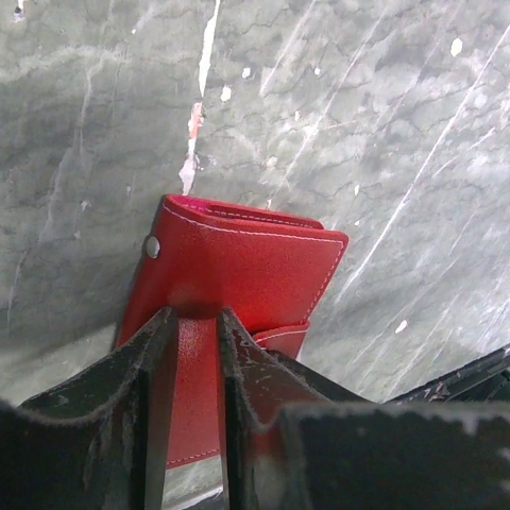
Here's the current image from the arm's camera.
gripper approach distance the wallet: 0.012 m
the wallet horizontal side vs hand: right
